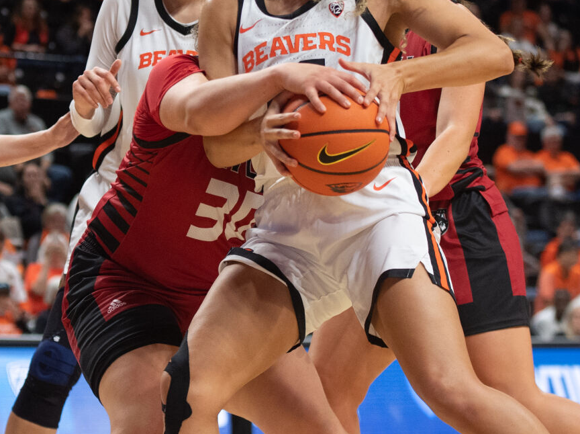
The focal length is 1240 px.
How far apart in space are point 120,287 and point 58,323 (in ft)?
2.75

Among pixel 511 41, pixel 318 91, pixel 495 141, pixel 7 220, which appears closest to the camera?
pixel 318 91

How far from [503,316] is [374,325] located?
67cm

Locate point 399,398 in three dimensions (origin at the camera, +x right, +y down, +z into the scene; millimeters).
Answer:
(802, 1325, 9121)

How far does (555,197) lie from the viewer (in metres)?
14.1

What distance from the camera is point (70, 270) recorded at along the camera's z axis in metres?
3.59

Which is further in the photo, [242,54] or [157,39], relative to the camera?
[157,39]

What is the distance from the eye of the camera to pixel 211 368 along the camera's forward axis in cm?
305

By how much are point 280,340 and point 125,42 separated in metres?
1.55

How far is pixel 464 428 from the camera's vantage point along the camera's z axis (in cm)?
316

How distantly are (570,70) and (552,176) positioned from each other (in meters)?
3.37

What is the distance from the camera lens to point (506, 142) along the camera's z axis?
14938mm

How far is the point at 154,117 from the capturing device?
132 inches

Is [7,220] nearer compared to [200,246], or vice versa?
[200,246]

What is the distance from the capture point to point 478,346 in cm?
370

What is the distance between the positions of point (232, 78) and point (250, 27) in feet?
0.88

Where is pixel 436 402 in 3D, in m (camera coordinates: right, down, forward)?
(0.37, 0.47, 3.13)

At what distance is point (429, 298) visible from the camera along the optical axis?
314cm

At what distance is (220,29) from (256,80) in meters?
0.35

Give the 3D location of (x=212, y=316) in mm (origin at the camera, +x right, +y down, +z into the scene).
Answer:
(-195, 251, 3115)

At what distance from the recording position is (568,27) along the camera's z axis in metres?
18.2

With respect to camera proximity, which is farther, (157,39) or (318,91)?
(157,39)

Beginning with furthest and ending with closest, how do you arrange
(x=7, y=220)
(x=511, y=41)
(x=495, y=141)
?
(x=495, y=141) > (x=7, y=220) > (x=511, y=41)
